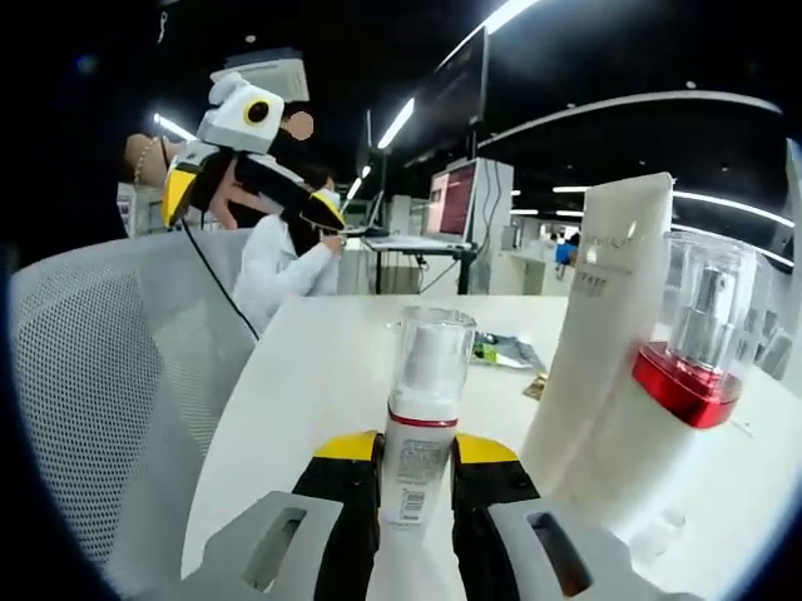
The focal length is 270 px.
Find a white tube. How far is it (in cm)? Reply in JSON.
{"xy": [617, 291], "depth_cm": 7.7}
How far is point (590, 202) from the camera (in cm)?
9.6
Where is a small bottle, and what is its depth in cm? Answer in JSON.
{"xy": [435, 338], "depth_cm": 9.2}
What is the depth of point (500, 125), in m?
3.188
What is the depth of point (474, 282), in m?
4.469
